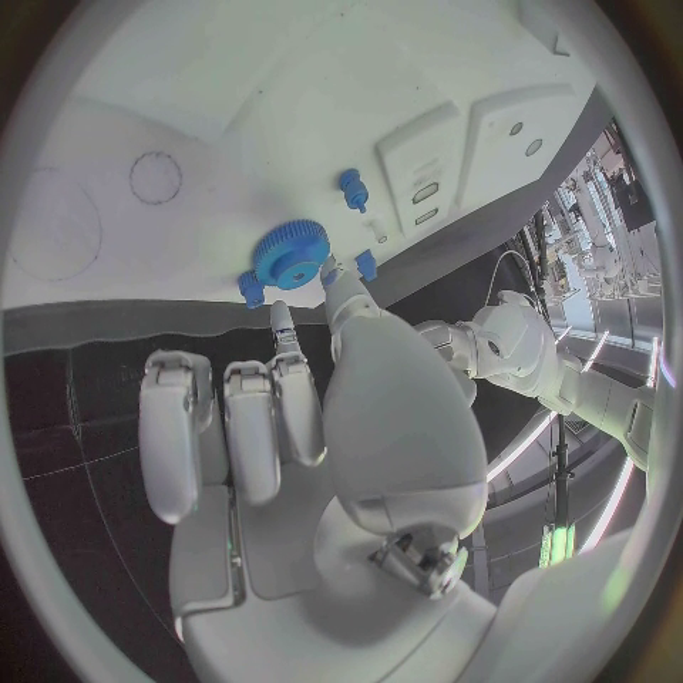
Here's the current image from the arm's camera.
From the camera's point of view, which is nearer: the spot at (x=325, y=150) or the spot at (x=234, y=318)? The spot at (x=325, y=150).
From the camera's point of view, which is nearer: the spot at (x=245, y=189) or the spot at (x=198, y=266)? The spot at (x=245, y=189).
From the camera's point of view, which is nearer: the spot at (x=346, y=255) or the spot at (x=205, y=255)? The spot at (x=205, y=255).
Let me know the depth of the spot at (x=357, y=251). Roughly 0.194 m.
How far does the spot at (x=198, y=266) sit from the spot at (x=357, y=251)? Roughly 0.150 m.
